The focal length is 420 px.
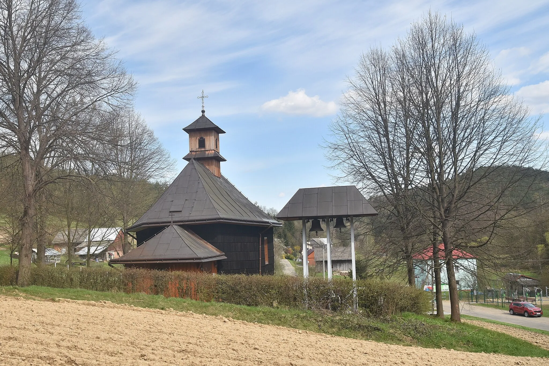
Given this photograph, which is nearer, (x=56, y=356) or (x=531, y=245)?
(x=56, y=356)

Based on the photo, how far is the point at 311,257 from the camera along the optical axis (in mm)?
71688

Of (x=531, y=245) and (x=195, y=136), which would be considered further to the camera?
(x=195, y=136)

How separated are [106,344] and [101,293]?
23.0 ft

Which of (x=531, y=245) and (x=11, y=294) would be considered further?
(x=531, y=245)

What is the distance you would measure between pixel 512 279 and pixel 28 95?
59.0 ft

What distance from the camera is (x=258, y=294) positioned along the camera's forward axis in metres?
13.6

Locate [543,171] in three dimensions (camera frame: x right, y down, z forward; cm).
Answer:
(768, -32, 1206)

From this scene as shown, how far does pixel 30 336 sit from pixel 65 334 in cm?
59

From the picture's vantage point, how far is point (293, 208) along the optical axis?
1489 cm

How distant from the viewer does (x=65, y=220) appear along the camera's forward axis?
25.9 m

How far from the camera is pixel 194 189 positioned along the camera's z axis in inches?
821

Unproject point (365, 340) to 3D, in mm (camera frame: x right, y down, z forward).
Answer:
(2225, 3853, 10312)

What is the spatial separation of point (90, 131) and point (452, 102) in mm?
12474

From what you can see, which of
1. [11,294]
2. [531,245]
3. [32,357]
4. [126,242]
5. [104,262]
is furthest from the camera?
[104,262]

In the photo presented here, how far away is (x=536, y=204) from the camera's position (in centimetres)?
1269

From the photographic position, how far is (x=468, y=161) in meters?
13.6

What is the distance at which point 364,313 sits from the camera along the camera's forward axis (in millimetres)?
12953

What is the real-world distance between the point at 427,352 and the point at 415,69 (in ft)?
30.6

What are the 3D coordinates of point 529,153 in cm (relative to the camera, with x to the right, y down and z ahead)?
(752, -87, 1249)

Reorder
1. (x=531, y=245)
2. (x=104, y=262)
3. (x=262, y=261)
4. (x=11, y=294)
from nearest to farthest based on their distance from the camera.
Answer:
(x=11, y=294)
(x=531, y=245)
(x=262, y=261)
(x=104, y=262)

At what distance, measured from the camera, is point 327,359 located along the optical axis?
801 centimetres

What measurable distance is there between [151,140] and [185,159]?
26.3ft
